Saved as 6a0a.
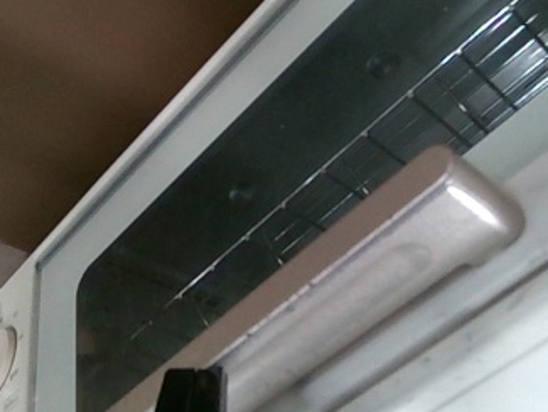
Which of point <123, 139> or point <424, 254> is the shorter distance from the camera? Point <424, 254>.
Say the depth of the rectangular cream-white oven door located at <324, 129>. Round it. 27 cm.
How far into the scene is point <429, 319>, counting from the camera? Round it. 15 cm.
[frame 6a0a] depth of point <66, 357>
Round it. 27 cm.
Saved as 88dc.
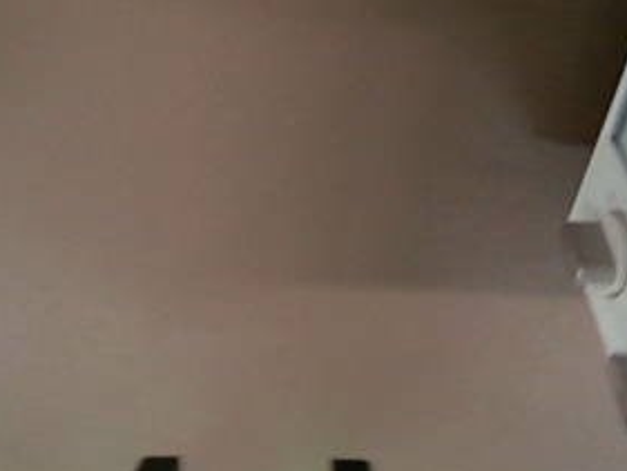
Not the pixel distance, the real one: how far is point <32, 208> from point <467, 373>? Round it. 28 cm.
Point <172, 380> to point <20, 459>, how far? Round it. 13 cm.
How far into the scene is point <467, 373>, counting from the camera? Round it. 55 cm.
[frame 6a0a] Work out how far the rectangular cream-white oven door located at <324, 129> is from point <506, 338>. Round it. 14 cm.
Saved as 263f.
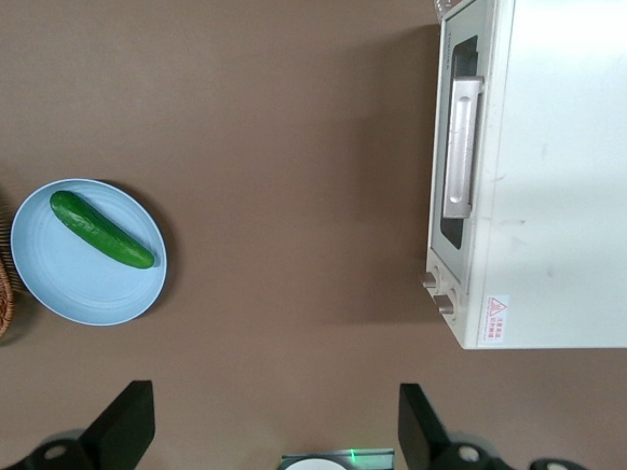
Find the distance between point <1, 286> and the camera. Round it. 61 cm.
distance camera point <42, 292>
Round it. 62 cm.
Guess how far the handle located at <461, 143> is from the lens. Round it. 40 cm.
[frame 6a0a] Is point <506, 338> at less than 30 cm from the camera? Yep.
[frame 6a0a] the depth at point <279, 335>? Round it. 15 cm.
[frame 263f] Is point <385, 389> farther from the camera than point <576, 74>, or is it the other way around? Point <385, 389>.
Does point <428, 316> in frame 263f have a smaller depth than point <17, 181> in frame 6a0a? Nope.
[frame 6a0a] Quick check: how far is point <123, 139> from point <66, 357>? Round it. 12 cm.
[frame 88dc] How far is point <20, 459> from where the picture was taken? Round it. 59 cm.
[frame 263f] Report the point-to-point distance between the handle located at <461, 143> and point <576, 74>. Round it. 11 cm.
